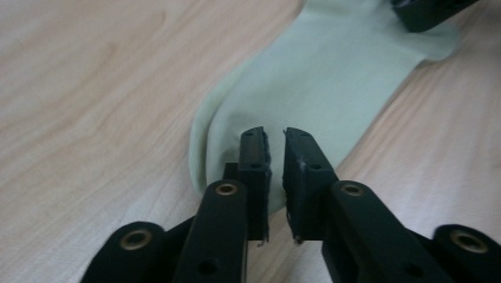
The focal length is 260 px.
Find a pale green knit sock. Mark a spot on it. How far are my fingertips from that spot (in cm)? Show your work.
Where the fingertips would meet: pixel (272, 158), depth ≈ 11.4 cm
Pale green knit sock: pixel (316, 85), depth ≈ 14.3 cm
Ahead = object depth - fingertip depth = 14.3 - 11.4 = 2.9 cm
Right of the fingertips ≈ 2.7 cm
Down from the fingertips ≈ -3.9 cm
Distance = sqrt(ahead^2 + right^2 + down^2) = sqrt(2.9^2 + 2.7^2 + (-3.9)^2) = 5.6 cm
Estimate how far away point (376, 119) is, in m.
0.14
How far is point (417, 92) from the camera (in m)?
0.15
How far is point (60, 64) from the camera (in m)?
0.16
